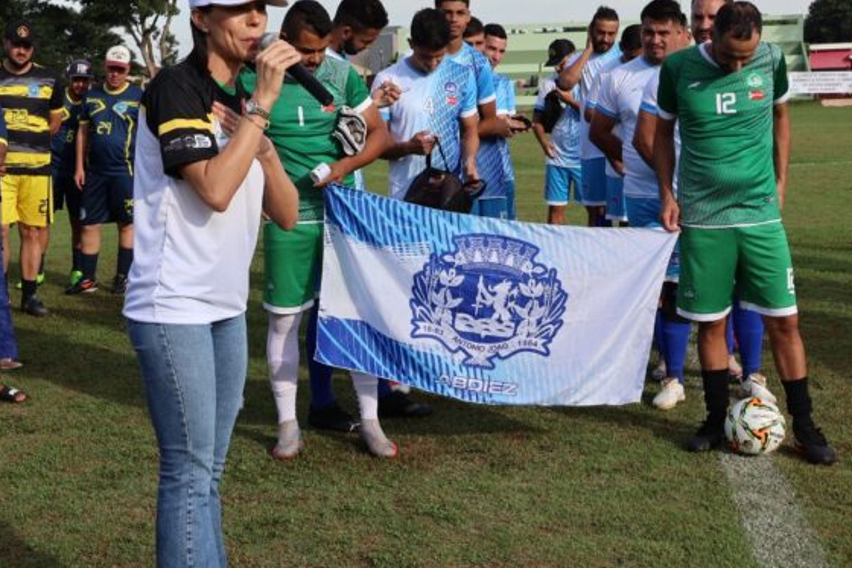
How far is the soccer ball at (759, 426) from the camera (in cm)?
594.1
